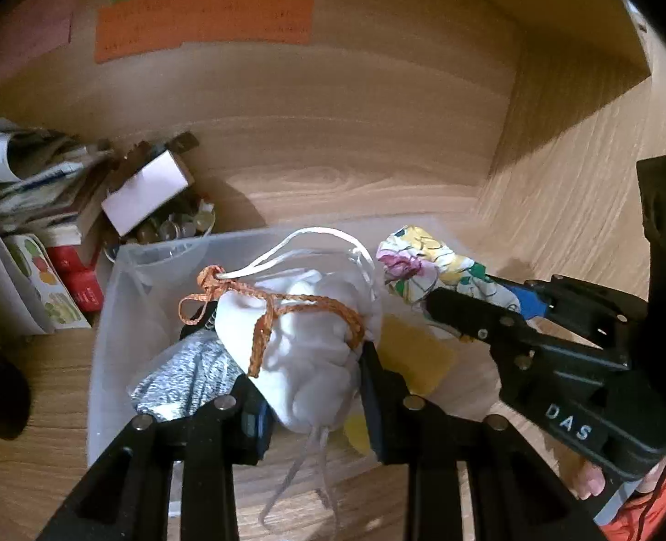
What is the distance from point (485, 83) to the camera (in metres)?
0.284

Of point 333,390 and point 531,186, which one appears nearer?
point 333,390

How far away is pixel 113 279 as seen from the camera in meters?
0.128

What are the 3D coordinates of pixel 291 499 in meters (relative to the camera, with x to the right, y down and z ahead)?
(-0.022, 0.132, 0.121)

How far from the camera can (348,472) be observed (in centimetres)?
13.8

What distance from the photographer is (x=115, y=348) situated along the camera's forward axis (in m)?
0.107

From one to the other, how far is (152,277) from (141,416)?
139 millimetres

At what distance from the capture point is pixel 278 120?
0.249 metres

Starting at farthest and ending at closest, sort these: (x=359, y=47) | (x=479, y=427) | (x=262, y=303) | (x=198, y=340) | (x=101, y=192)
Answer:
(x=359, y=47) > (x=101, y=192) > (x=198, y=340) > (x=262, y=303) > (x=479, y=427)

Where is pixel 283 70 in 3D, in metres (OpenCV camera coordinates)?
(-0.044, -0.190, 0.216)

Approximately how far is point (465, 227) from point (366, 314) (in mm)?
357

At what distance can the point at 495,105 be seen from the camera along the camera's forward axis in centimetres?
31.2

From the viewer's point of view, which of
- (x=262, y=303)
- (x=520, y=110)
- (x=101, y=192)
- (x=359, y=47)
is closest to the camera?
(x=262, y=303)

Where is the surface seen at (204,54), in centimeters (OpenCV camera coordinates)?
(-11.1, -19.4, 17.6)

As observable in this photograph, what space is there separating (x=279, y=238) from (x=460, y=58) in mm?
320

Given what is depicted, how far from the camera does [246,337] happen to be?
87 mm

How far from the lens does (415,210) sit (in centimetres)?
39.4

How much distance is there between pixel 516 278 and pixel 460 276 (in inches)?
9.85

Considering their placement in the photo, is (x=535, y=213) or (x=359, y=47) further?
(x=535, y=213)

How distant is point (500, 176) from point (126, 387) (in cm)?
50.1

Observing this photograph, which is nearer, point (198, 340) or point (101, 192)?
point (198, 340)

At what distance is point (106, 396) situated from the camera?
8.4cm

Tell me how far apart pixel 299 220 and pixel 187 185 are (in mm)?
162
